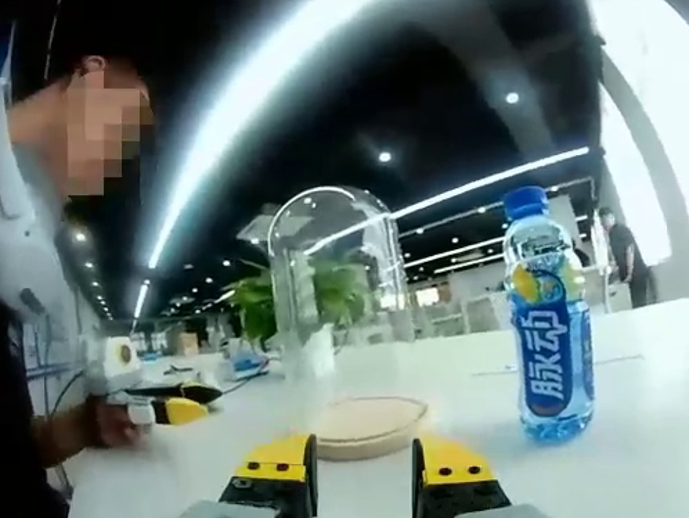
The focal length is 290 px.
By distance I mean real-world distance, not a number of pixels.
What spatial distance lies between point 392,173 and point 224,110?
2.038m

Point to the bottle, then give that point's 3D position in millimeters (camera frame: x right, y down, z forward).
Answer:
(551, 338), at (148, 53, 166)

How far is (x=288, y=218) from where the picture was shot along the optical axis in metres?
0.308

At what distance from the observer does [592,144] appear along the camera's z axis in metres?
2.563

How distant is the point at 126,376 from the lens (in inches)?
10.66

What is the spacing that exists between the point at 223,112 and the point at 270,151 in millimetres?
727

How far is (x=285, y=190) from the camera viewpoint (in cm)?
350.4

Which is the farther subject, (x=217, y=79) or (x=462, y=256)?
(x=462, y=256)

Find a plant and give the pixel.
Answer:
(339,292)

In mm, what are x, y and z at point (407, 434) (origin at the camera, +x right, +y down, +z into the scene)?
(56, 159, 228)

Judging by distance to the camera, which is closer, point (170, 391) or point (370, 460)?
point (370, 460)

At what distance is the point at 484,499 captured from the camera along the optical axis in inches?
1.99

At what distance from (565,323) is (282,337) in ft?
0.872

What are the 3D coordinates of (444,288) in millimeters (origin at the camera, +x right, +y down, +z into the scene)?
(1802, 514, 5034)

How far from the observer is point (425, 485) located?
0.204 ft

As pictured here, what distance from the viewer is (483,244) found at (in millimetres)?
4930

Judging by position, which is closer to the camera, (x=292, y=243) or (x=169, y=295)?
(x=292, y=243)

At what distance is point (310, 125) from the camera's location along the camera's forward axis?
261.6cm

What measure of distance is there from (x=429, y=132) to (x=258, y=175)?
6.293ft
